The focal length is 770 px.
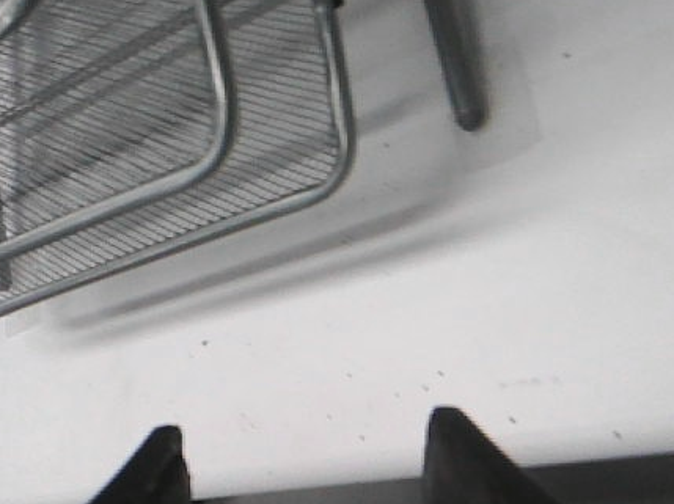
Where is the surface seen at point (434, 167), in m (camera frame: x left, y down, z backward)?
(-0.036, -0.032, -0.291)

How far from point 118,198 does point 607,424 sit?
16.4 centimetres

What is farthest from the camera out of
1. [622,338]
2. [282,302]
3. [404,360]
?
[282,302]

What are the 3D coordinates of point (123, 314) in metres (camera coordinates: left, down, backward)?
(0.104, 0.031, -0.373)

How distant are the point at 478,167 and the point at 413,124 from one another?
3.3 cm

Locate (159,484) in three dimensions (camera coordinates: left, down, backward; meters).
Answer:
(0.021, 0.028, -0.091)

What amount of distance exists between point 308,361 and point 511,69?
133 millimetres

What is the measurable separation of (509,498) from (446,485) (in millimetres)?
13

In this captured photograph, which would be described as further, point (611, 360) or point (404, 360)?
point (404, 360)

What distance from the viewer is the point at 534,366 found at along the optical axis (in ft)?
0.845

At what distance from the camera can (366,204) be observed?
0.304 m

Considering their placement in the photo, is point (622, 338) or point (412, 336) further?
point (412, 336)

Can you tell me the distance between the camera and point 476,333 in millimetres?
270

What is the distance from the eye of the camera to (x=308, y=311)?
1.020ft

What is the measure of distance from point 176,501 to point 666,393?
181mm

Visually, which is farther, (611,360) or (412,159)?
(412,159)

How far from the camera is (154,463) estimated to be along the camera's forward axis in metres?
0.096

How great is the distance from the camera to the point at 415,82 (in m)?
0.302

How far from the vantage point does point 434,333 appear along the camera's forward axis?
279mm

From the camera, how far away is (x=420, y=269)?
28.7 centimetres

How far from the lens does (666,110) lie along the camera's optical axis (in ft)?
0.818

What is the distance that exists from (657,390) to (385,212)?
0.114m

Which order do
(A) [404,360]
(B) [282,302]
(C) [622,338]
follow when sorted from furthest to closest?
(B) [282,302] → (A) [404,360] → (C) [622,338]
